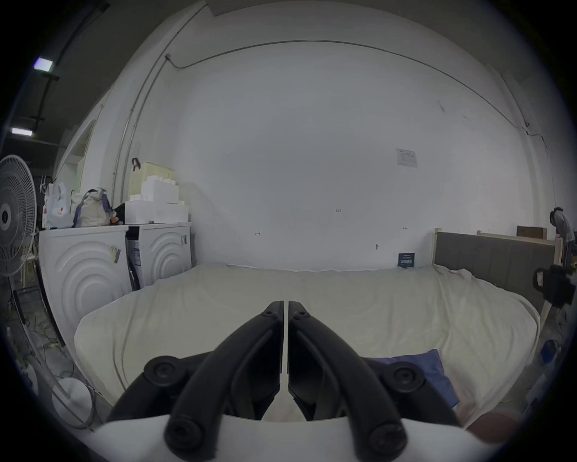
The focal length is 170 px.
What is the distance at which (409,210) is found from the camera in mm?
1235

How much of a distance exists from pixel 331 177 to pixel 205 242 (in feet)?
4.027

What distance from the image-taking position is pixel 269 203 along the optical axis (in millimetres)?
1356

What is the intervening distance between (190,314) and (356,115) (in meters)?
1.820

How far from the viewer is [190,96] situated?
54.39 inches

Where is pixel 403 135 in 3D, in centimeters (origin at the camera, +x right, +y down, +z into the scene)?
(107.5, -90.6, 119.5)

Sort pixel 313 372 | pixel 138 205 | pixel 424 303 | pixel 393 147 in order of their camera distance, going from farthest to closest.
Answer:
pixel 393 147 → pixel 138 205 → pixel 424 303 → pixel 313 372

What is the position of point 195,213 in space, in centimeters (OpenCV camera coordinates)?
(-87.1, -17.1, 143.4)

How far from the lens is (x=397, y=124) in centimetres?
119.3

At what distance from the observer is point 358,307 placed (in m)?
0.631

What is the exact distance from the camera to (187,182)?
143.2 centimetres

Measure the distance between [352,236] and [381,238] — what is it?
0.862 ft

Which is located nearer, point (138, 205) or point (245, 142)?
point (138, 205)

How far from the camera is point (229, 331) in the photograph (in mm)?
471

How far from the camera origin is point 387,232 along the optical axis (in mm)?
1266

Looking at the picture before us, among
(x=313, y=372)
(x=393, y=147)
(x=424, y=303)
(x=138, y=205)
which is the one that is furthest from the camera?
(x=393, y=147)

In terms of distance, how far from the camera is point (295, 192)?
4.365 ft

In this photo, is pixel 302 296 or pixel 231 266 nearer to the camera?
pixel 302 296

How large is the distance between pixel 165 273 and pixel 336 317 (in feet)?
3.723

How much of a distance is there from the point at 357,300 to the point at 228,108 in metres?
1.913

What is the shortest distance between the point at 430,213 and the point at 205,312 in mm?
1812

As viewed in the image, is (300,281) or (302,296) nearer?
(302,296)

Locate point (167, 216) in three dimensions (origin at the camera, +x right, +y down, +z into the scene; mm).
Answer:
(-917, -115, 1074)
